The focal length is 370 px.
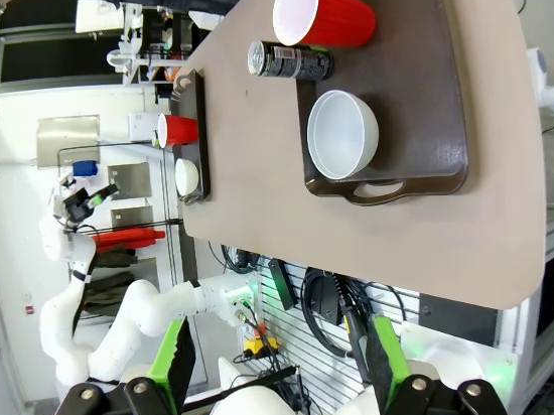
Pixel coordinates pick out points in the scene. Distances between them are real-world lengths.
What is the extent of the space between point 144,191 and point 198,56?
12.033ft

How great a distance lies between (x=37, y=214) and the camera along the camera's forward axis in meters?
3.71

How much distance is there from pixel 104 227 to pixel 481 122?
14.706 ft

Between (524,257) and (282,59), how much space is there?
38.2 centimetres

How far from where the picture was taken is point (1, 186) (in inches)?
137.85

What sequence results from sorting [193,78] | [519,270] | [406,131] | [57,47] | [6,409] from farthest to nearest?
[57,47] → [6,409] → [193,78] → [406,131] → [519,270]

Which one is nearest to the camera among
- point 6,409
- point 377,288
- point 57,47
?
point 377,288

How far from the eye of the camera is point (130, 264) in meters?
4.27

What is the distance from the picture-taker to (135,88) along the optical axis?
4.21 m

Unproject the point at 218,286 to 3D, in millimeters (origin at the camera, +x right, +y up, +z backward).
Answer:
(-190, -253, -1148)

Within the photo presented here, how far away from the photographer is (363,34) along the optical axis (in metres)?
0.43

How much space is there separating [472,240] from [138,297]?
0.93 metres

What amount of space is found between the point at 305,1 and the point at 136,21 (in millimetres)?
2974

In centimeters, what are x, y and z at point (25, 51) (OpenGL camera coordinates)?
(-315.7, 202.2, -356.5)

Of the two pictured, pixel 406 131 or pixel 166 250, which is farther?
pixel 166 250

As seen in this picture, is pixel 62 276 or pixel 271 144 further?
pixel 62 276

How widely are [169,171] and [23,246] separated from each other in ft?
6.85

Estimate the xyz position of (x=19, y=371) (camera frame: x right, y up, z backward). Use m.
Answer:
(-3.290, -2.032, -3.500)

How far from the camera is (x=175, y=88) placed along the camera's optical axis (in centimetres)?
117.8

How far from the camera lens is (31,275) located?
3.67 meters

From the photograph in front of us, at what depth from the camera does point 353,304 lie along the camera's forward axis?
725 mm

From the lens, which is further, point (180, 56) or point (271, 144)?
point (180, 56)

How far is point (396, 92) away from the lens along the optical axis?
424 mm
